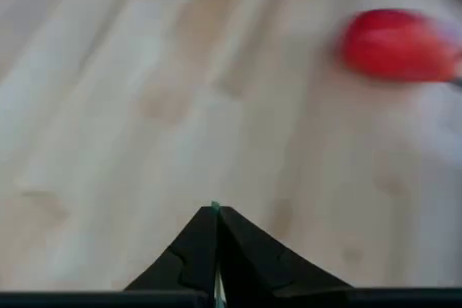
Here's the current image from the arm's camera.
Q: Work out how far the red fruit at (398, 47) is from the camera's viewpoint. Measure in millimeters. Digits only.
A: 287
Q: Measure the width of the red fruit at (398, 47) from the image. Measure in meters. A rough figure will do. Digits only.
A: 0.06
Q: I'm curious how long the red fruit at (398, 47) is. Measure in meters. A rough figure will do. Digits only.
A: 0.11
